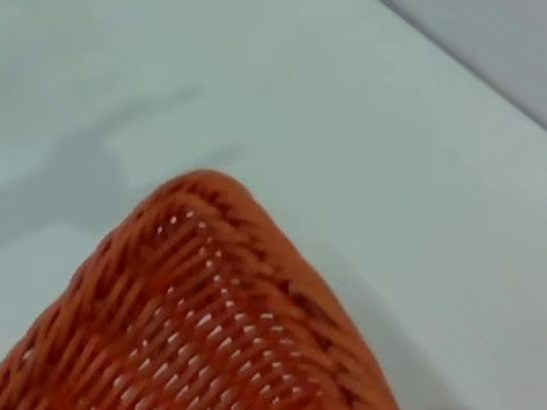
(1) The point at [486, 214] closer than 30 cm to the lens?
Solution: no
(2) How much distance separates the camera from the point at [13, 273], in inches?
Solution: about 25.5 in
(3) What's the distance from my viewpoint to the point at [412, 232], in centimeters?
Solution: about 58.6 cm
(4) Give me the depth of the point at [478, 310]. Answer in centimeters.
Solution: about 53.9 cm
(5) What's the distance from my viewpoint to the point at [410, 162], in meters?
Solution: about 0.626 m
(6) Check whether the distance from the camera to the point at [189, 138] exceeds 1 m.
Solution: no
